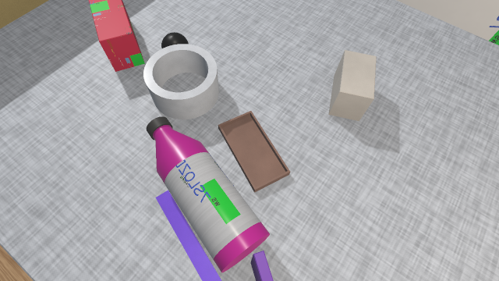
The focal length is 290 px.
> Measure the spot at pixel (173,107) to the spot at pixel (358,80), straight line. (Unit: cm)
~25.1 cm
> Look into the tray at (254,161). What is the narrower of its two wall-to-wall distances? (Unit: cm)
~4.7 cm
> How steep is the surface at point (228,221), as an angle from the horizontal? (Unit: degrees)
~1°
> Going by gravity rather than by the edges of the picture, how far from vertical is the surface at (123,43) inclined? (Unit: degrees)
~0°
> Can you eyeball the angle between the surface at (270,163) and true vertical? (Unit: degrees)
~90°
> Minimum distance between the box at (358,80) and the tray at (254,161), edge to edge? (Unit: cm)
~10.2 cm
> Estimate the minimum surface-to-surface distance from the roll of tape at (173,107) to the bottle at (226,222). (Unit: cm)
~2.1 cm
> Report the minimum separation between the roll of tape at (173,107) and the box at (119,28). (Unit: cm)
~3.9 cm
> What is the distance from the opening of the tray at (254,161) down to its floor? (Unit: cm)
~0.8 cm
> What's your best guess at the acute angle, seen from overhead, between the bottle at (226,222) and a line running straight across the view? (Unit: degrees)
~53°
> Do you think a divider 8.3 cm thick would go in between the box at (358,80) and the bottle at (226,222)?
yep
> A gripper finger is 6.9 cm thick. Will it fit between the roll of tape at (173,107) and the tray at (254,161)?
nope
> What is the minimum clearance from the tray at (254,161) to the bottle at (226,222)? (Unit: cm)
~2.6 cm
